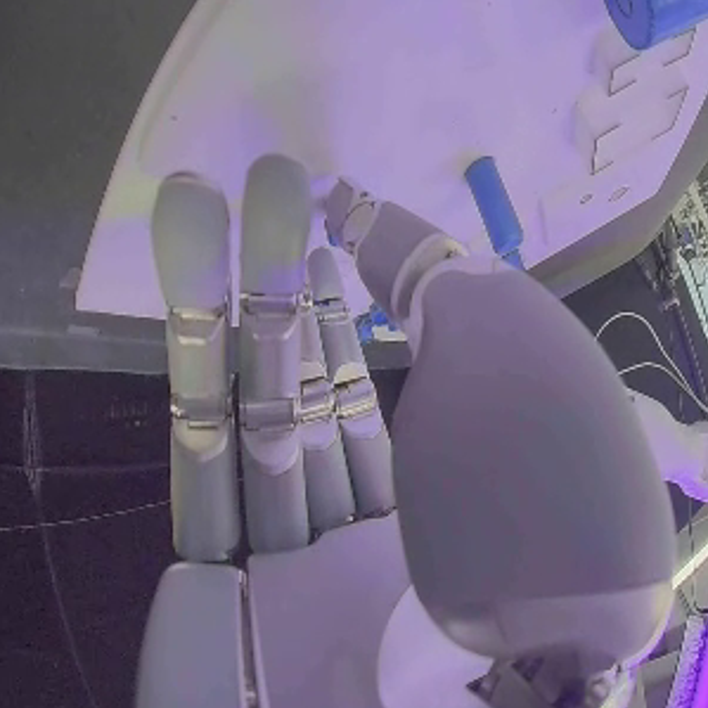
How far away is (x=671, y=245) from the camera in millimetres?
499

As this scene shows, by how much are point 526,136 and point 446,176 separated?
0.166 feet

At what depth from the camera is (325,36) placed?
0.278 ft

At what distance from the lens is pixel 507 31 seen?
8.8cm

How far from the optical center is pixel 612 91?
10.1 cm

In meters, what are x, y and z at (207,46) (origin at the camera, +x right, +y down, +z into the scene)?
(-0.050, -0.074, 0.077)

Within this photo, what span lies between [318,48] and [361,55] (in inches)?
0.62

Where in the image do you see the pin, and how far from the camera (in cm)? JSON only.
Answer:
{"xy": [496, 211], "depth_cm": 13.6}

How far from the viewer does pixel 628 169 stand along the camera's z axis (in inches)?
7.24

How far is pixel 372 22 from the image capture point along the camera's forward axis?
0.083m

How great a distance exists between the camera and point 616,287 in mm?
605

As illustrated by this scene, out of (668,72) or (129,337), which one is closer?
(668,72)

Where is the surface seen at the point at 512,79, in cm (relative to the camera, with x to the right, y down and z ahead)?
(6.7, -9.8, 10.8)

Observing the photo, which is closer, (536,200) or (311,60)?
(311,60)

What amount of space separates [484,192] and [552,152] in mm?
72

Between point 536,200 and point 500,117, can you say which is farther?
point 536,200

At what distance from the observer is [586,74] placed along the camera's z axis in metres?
0.106
